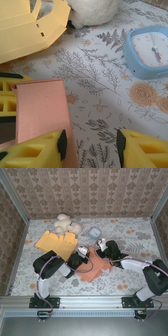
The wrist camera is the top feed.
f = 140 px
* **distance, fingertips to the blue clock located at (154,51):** 203 mm
